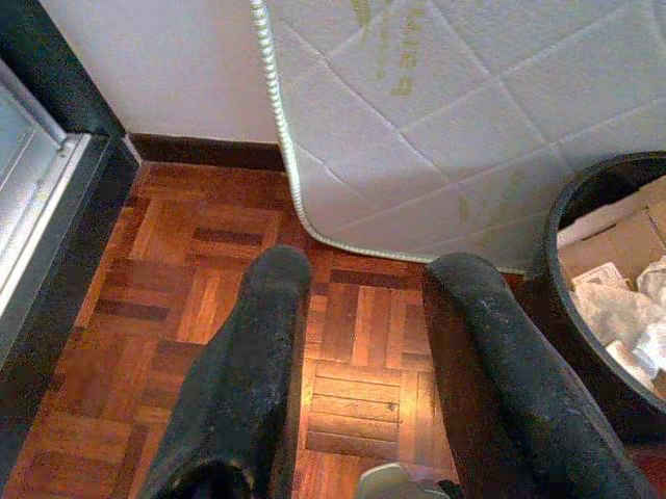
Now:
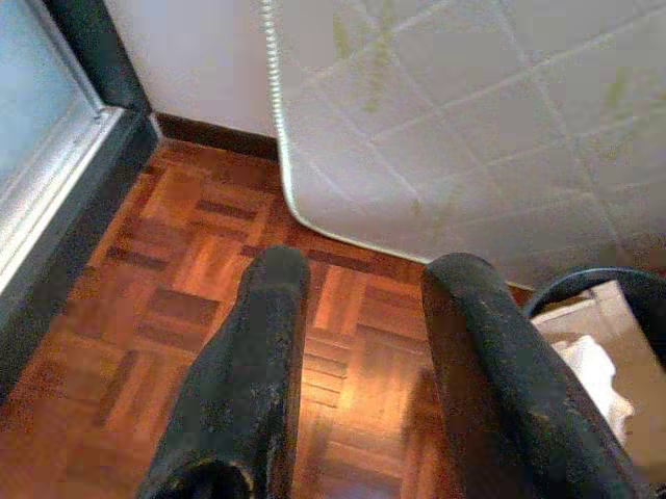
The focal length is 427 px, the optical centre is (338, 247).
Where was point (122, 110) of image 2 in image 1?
[89, 137]
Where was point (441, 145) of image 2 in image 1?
[499, 123]
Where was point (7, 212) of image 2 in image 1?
out of view
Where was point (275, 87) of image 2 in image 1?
[273, 82]
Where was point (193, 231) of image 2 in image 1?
[193, 267]
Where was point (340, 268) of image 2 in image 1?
[372, 288]
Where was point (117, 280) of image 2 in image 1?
[111, 338]
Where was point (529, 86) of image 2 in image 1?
[638, 18]
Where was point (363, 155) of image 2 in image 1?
[393, 151]
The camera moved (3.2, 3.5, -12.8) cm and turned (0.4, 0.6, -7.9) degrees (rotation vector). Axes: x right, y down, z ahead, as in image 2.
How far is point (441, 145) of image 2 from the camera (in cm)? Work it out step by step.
Same point in image 1: (499, 123)
Lens distortion: small
Without the rotation = (499, 123) rotated by (-0.4, -0.6, 7.9) degrees = (509, 150)
Parallax in x = 509 - 441 = 68 px
Pixels from centre = 509 - 338 = 171 px
Depth = (focal length × move right - pixels from centre × move ahead) / parallax = (427 × 3.2 - 171 × (-12.8)) / 68 = (1366.4 - (-2188.8)) / 68 = 3555.2 / 68 = 52.3 cm
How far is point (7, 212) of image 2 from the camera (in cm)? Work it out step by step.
Same point in image 1: out of view, so can't triangulate
Depth ≈ 68.7 cm
